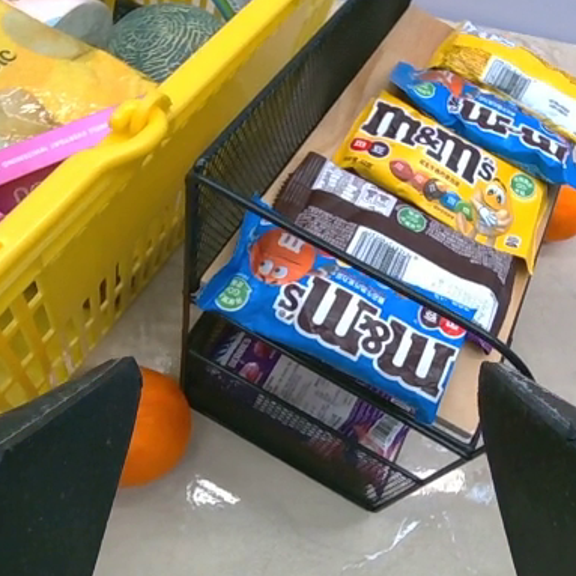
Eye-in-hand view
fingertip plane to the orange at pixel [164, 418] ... 0.090 m
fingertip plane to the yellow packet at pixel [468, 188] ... 0.179 m
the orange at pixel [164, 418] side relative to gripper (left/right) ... left
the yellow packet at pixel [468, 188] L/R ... right
